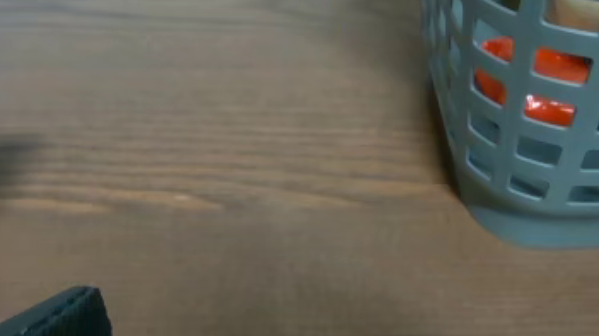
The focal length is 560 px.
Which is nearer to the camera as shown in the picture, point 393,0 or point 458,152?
point 458,152

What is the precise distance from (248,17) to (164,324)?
0.973 ft

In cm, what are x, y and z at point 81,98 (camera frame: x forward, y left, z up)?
(40.1, 14.9, 4.9)

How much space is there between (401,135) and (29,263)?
0.719 feet

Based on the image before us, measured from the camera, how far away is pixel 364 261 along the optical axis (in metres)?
0.284

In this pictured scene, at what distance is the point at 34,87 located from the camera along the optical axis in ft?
1.351

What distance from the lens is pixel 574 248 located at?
282 millimetres

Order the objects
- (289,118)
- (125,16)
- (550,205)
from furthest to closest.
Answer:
(125,16)
(289,118)
(550,205)

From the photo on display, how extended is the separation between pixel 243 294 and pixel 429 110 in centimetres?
18.3

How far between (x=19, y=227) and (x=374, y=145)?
0.665 ft

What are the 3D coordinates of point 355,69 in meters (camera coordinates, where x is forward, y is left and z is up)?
(0.417, -0.044, 0.076)

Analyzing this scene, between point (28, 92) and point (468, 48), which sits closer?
point (468, 48)

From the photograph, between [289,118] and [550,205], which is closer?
[550,205]

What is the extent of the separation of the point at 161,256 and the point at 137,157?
0.082 metres

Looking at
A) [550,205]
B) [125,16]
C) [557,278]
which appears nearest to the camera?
[550,205]

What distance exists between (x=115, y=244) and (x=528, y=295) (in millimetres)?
210

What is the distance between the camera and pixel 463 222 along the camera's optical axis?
0.299 metres

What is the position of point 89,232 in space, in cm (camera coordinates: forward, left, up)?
(30.9, 10.8, -3.3)

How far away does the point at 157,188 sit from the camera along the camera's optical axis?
0.331 m

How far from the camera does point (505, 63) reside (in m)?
0.197

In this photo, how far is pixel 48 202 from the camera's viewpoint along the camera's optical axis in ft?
1.074

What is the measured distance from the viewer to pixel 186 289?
279mm

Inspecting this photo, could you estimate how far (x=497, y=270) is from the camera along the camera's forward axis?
0.275 m
